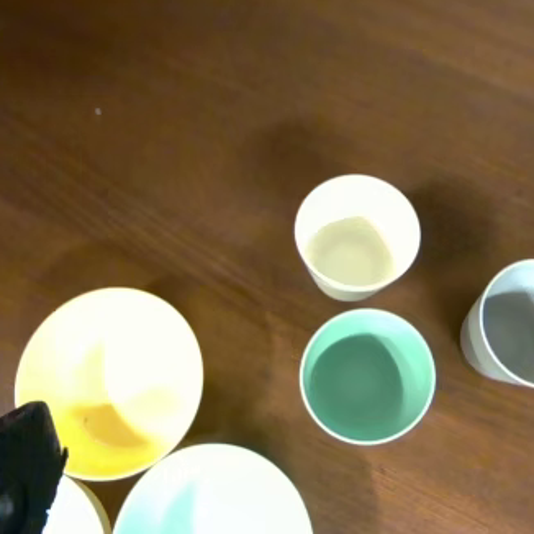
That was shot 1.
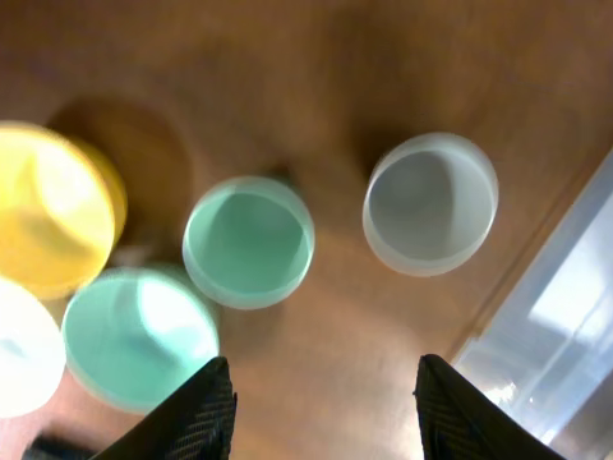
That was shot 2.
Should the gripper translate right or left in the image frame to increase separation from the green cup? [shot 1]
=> Left
